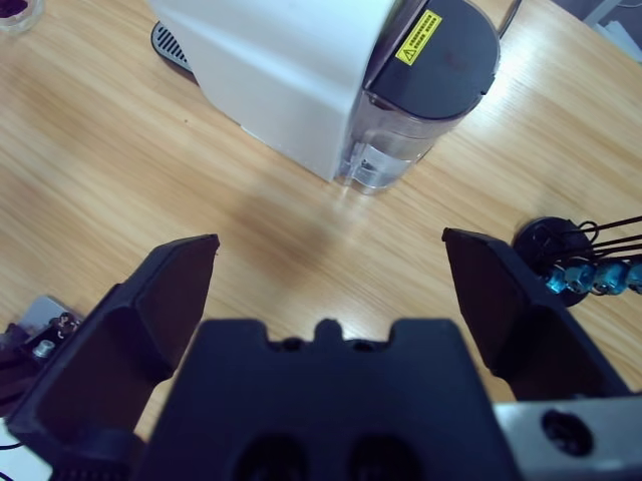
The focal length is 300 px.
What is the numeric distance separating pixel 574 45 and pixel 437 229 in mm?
351

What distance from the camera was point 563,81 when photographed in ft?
1.312

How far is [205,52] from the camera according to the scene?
25.5 centimetres

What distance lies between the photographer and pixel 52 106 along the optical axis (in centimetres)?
33.7

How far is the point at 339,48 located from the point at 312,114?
2.76 inches

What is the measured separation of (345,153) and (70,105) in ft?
1.087

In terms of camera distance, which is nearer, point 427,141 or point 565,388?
point 565,388

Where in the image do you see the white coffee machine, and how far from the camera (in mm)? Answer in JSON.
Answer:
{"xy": [292, 70], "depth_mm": 210}

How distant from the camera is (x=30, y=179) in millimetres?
324

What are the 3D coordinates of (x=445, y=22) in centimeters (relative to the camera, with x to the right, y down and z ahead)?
(8.0, -15.8, 20.1)

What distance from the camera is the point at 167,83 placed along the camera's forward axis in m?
0.352

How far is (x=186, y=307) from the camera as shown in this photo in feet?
0.324

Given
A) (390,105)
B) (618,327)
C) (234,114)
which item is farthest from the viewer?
(618,327)

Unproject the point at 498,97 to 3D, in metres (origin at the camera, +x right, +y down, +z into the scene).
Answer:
(0.221, -0.205, 0.388)

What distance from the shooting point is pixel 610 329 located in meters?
0.361

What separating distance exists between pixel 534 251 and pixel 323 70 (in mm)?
320

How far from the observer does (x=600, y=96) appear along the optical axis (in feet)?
1.321

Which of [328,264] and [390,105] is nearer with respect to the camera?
[390,105]
